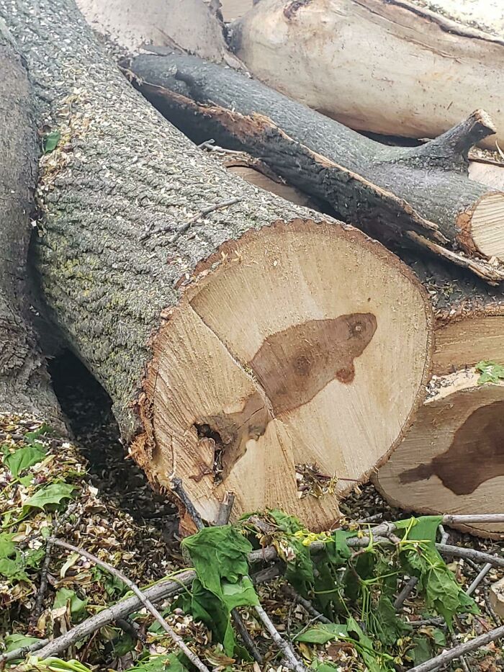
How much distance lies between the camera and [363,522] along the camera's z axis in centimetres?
191

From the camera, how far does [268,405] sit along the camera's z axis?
158 cm

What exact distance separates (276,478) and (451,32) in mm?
2736

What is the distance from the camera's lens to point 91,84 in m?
2.44

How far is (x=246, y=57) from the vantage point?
3.68 m

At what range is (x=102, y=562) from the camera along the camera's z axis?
4.36 feet

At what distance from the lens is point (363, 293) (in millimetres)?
1682

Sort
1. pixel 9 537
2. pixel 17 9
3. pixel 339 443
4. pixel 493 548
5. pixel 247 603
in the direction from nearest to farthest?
pixel 247 603 → pixel 9 537 → pixel 339 443 → pixel 493 548 → pixel 17 9

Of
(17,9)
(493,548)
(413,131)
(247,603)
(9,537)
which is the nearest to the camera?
(247,603)

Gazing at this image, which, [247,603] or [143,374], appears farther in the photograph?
[143,374]

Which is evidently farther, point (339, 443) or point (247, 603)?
point (339, 443)

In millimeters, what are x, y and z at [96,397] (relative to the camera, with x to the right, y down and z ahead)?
(-589, 232, 2387)

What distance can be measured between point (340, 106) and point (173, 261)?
231 cm

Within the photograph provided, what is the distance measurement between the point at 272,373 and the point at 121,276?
49 centimetres

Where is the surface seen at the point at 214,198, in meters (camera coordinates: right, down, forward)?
(-0.10, -0.38, 1.74)

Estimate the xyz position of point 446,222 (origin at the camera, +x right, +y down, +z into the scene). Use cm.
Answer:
(73, -43, 237)

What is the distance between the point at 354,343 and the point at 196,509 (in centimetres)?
60

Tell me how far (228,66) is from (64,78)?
134 centimetres

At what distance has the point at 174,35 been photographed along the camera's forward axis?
140 inches

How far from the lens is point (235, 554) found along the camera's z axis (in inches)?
50.1

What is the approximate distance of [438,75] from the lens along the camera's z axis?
10.7 ft

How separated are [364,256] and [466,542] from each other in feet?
3.81

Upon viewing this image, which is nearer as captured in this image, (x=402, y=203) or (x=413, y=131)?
(x=402, y=203)
